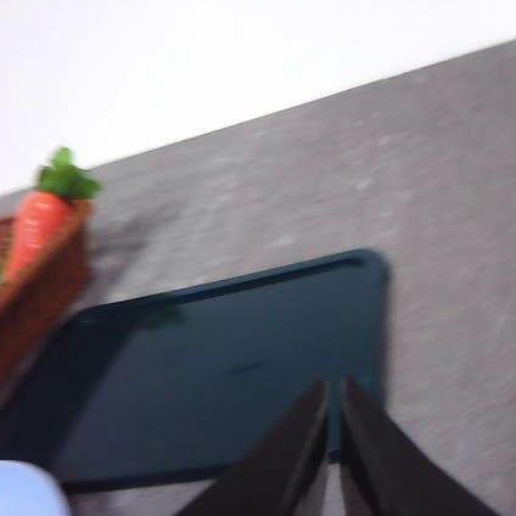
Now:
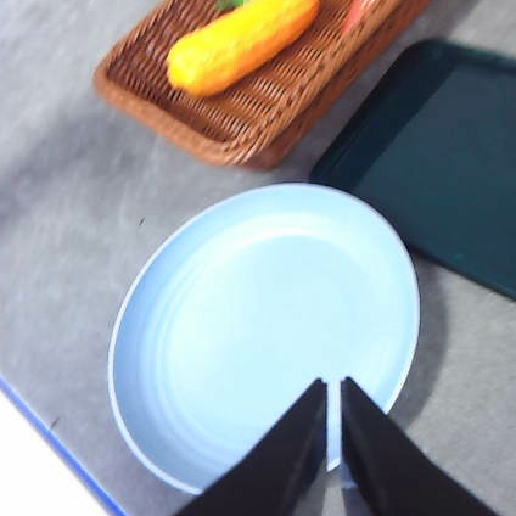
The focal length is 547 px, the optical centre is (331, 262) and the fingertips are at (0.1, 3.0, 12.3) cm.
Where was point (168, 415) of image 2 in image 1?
out of view
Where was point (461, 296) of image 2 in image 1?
[137, 503]
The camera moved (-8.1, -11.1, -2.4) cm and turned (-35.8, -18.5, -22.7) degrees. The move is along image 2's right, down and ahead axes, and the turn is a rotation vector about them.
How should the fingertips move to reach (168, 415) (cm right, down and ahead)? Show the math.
Same point in image 1: out of view, so can't triangulate
Depth by eye ~ 34.3 cm
Right of the camera = (x - centre x) * depth / focal length = (168 - 331) * 34.3 / 547 = -10.2 cm
Down from the camera = (y - centre y) * depth / focal length = (415 - 262) * 34.3 / 547 = 9.6 cm
Offset = (right, down, depth) - fingertips = (-10.2, 9.6, 34.3) - (0.1, 3.0, 12.3) = (-10.3, 6.6, 22.0) cm
Between the fingers? no
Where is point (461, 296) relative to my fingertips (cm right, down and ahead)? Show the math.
Same point in image 1: (137, 503)
Lens distortion: small
With the camera's turn undone = (137, 503) rotated by (35.8, 18.5, 22.7) degrees = (322, 97)
Disparity in y = 97 - 296 = -199 px
Pixels from centre = 97 - 262 = -165 px
Depth = (focal length * move down - pixels from centre * move ahead) / disparity = (547 * (-11.1) - (-165) * (-2.4)) / (-199) = (-6071.7 - 396) / (-199) = -6467.7 / (-199) = 32.5 cm
Right of the camera = (x - centre x) * depth / focal length = (461 - 331) * 32.5 / 547 = 7.7 cm
Down from the camera = (y - centre y) * depth / focal length = (296 - 262) * 32.5 / 547 = 2.0 cm
Offset = (right, down, depth) - fingertips = (7.7, 2.0, 32.5) - (0.1, 3.0, 12.3) = (7.6, -1.0, 20.2) cm
Between the fingers? no
